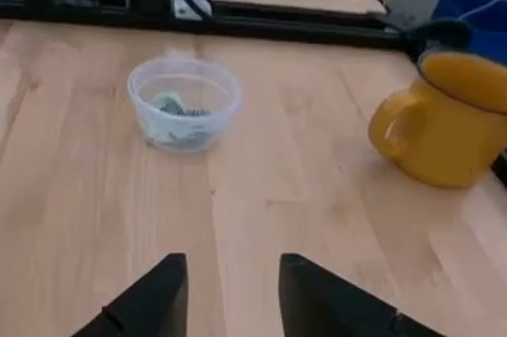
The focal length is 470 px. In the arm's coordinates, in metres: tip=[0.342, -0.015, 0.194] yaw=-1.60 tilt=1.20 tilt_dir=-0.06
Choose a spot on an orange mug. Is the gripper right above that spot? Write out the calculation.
Orange mug: at (452, 116)
Where the gripper would land: below the image
Offset right in the image ≈ 0.230 m
Offset up in the image ≈ 0.273 m
Image right, in the arm's axes = (cos(yaw), sin(yaw)) = (cos(-1.60), sin(-1.60)) = (-0.029, -1.000)
Image up, in the arm's axes = (-sin(yaw), cos(yaw)) = (1.000, -0.029)
Move = offset right × image right + offset up × image up = 0.230 × (-0.029, -1.000) + 0.273 × (1.000, -0.029) = (0.266, -0.238) m
Goal = tip + move = (0.342, -0.015) + (0.266, -0.238) = (0.608, -0.253) m
Distance to move = √(0.266² + (-0.238)²) = 0.357 m
Lined up (within 0.02 m)? 0.357 ≥ 0.02, so no
